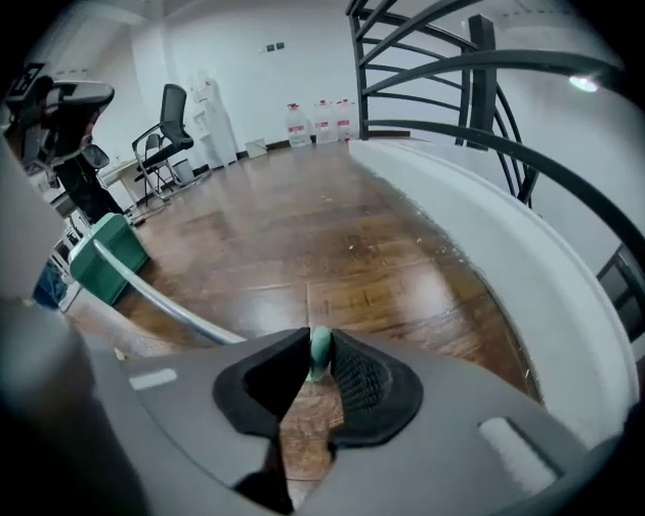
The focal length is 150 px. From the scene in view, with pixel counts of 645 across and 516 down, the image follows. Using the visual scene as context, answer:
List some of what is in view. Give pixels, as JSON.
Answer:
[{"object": "green end cap", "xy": [320, 348]}, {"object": "pan", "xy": [103, 258]}, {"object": "pole", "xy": [162, 303]}]

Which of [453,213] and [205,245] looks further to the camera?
[205,245]

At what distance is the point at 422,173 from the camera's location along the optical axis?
1.134 ft

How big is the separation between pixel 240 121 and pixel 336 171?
1.807 meters

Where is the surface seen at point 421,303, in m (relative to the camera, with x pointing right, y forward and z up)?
(0.148, 0.206, -0.069)

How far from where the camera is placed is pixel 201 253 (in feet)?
1.158

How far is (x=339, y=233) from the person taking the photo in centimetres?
33.7

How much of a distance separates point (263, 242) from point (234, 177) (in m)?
0.883

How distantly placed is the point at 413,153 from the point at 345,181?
0.313m

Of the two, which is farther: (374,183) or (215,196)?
(215,196)

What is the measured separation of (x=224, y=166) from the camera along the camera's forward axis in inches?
58.20

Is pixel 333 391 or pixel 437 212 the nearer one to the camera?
pixel 333 391

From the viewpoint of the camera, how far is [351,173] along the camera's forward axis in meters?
0.614

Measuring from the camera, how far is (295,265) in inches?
11.30

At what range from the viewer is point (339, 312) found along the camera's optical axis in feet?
0.706

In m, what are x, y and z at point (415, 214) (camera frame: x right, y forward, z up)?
(0.242, 0.361, 0.113)

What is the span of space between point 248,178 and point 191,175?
4.824 ft

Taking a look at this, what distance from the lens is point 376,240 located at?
1.019ft
